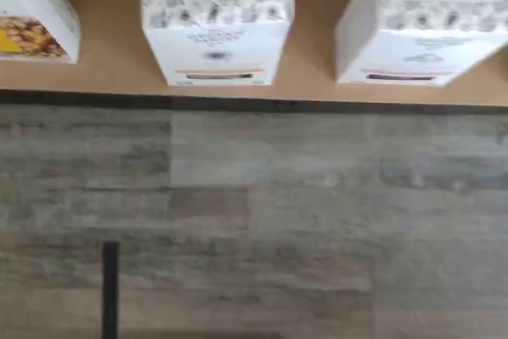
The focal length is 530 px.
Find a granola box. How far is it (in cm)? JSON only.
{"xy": [217, 12], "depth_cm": 43.6}
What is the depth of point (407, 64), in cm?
52.6
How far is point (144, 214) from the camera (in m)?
0.666
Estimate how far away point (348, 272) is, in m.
0.655
